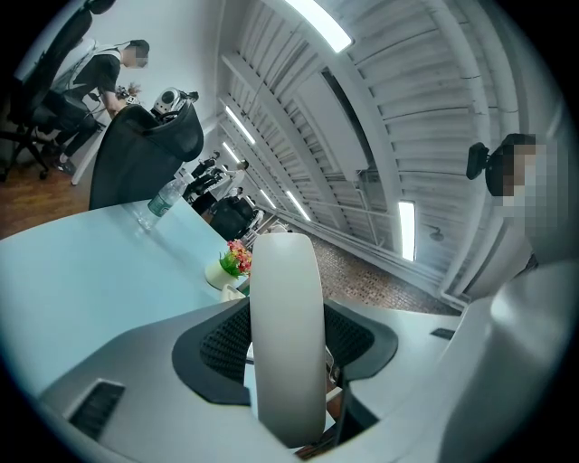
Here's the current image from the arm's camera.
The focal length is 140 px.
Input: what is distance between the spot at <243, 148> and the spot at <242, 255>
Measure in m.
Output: 5.281
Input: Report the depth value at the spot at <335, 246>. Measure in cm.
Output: 407.3
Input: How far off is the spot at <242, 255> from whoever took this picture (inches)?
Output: 18.0
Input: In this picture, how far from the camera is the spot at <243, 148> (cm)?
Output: 447.5
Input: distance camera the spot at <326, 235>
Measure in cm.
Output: 432.5
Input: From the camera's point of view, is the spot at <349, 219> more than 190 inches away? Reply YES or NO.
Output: NO
